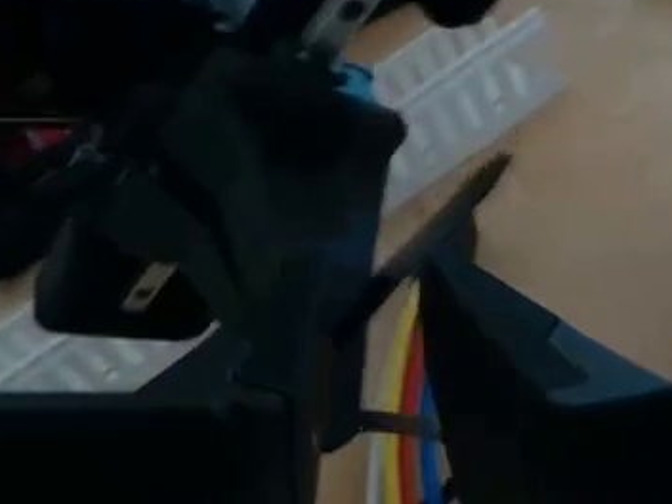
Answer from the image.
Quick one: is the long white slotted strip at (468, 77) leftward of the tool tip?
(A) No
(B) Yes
(A)
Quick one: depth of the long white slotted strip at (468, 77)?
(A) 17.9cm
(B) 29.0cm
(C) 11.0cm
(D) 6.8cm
(B)
